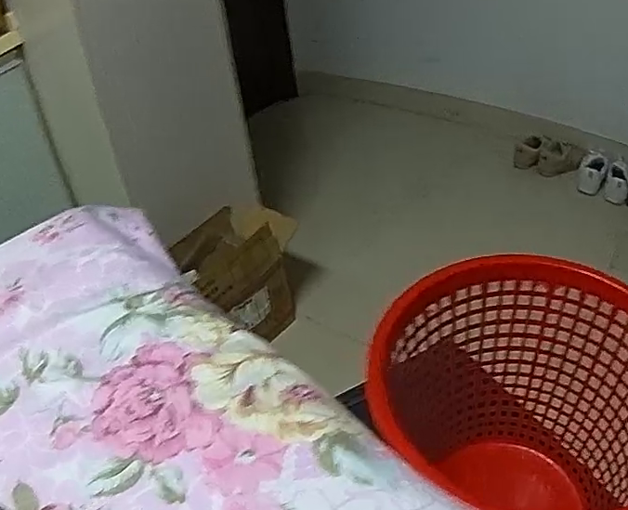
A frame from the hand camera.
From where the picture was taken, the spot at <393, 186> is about 1794mm away.
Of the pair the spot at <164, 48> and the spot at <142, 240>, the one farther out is the spot at <164, 48>.
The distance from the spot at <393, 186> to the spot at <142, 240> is 1363mm.
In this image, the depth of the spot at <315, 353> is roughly 1249mm.
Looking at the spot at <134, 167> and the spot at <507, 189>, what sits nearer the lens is the spot at <134, 167>.
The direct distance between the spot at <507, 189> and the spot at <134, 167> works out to 1137mm.
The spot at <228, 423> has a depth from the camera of 272mm.
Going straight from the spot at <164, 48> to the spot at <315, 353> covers 718mm.
